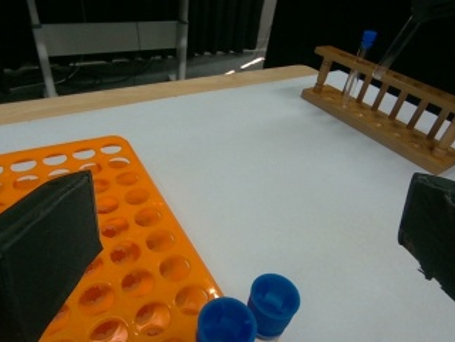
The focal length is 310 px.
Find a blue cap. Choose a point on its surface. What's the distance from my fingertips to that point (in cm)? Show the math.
Where the fingertips would meet: pixel (245, 192), depth ≈ 11.4 cm
Blue cap: pixel (226, 318), depth ≈ 9.0 cm
Ahead = object depth − fingertip depth = 9.0 − 11.4 = -2.4 cm
Right of the fingertips ≈ -0.7 cm
Down from the fingertips ≈ 3.6 cm
Straight-line distance = √(ahead² + right² + down²) = √((-2.4)² + (-0.7)² + 3.6²) = 4.4 cm
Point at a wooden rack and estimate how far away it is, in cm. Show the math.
Position in the image: (427, 148)
Edge pixels: (378, 141), (404, 77)
Size in pixels = √((404 − 378)² + (141 − 77)²) = 69 px
Actual size ≈ 9.0 cm
Distance from the camera = focal length × actual size / size in pixels = 310 × 9.0 / 69 = 40.4 cm
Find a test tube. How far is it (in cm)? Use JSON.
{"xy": [368, 37], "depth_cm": 41.8}
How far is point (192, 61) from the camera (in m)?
2.406
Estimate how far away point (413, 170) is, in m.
0.392
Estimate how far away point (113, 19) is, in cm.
187.0
